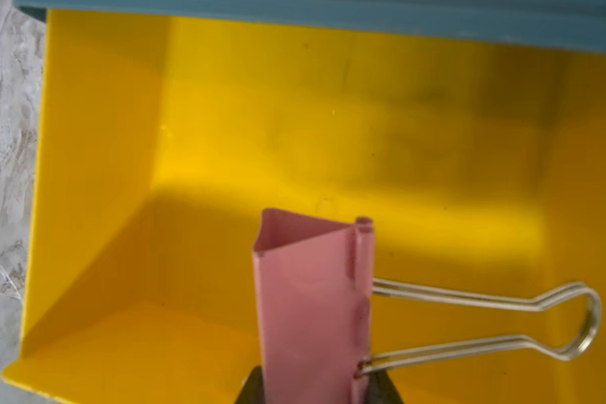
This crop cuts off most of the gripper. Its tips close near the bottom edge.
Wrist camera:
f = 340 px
**Q: Based on the wrist camera image, which vertical direction must the end effector shift to point directly at the pink binder clip seen at [310, 310]?**
Up.

**How far away from the viewer does the pink binder clip seen at [310, 310] sit in cm?**
8 centimeters.

